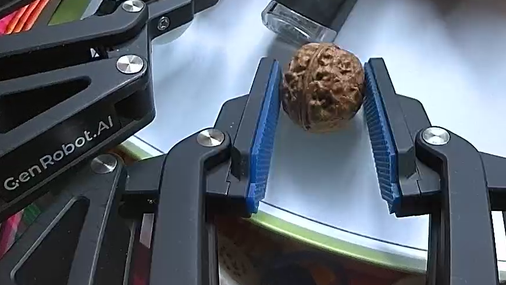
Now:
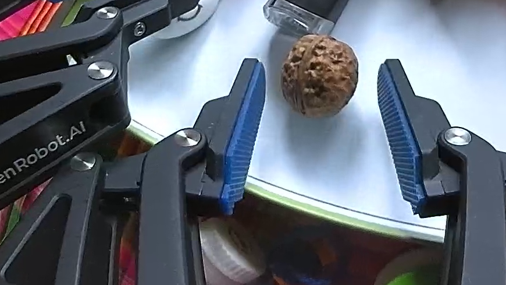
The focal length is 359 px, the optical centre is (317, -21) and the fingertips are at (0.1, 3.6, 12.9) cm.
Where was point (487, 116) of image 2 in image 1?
[493, 132]
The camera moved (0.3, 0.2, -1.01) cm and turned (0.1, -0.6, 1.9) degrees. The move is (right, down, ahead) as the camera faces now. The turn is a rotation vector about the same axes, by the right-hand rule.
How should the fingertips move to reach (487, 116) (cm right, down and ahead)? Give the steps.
Match in image 1: (493, 132)
Lens distortion: too large to triangulate
Depth ≈ 11.7 cm
Right of the camera ≈ 6.4 cm
Down from the camera ≈ 5.2 cm
Offset = (right, down, depth) − fingertips = (6.4, 5.2, 11.7) − (0.1, 3.6, 12.9) = (6.3, 1.6, -1.2) cm
Between the fingers? no
